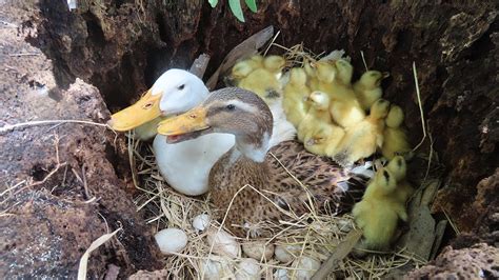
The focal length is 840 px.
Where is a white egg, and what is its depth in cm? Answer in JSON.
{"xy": [223, 243], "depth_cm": 135.2}
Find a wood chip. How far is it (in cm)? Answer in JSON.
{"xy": [241, 53], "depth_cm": 153.9}
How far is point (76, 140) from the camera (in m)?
1.173
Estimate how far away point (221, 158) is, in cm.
139.1
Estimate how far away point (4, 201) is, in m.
1.074
